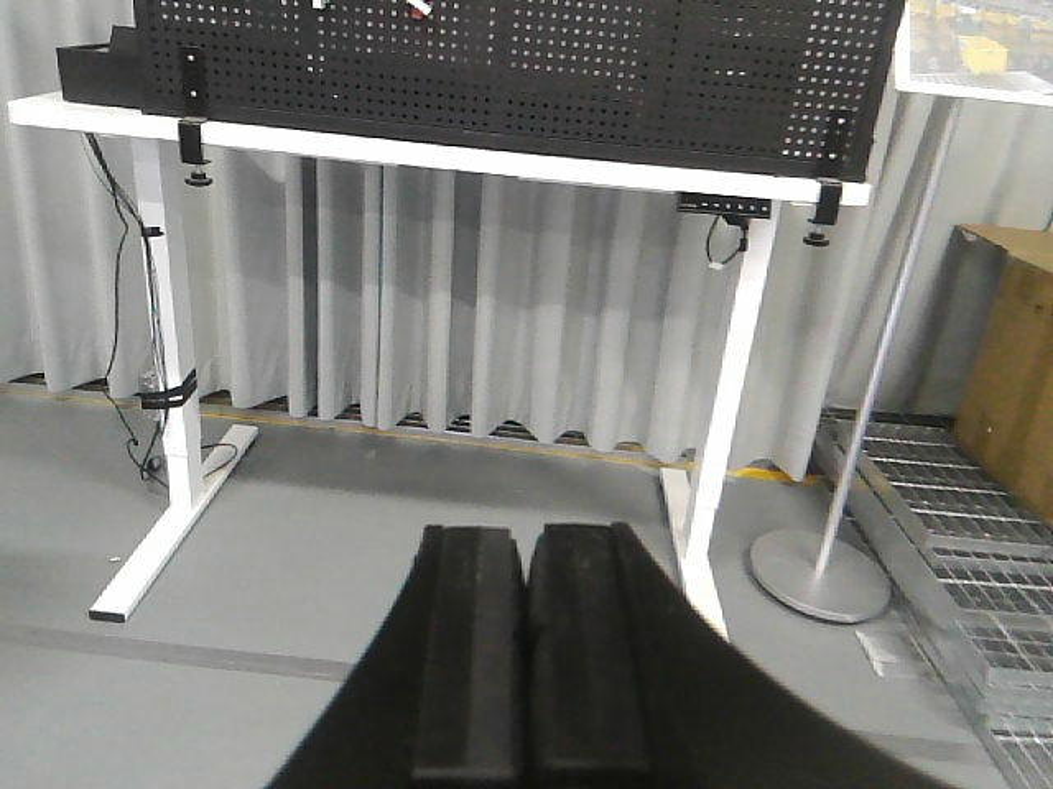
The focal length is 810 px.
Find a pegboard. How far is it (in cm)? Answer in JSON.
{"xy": [751, 86], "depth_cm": 109.3}
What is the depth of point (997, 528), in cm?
160.4
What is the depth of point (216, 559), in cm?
155.9
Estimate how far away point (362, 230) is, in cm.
187.4
